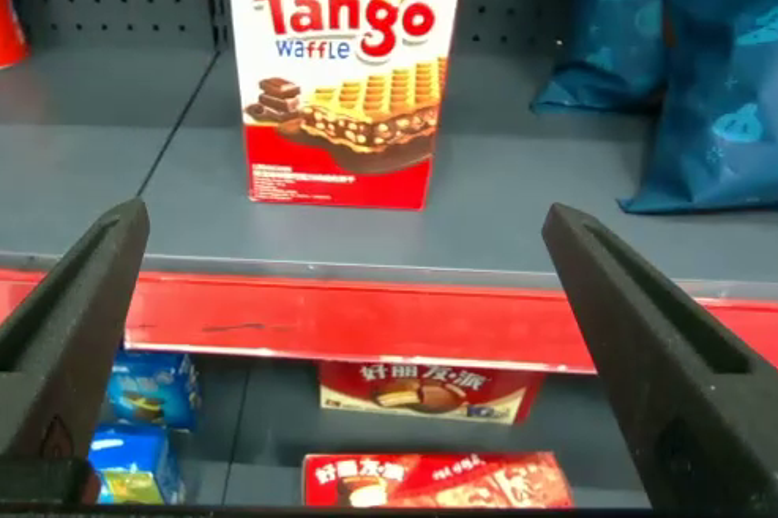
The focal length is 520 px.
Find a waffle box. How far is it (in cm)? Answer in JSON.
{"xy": [344, 78], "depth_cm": 26.8}
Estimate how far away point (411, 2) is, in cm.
24.5
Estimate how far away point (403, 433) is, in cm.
62.1
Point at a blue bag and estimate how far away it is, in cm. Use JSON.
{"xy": [725, 78], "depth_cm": 25.6}
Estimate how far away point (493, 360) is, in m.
0.259
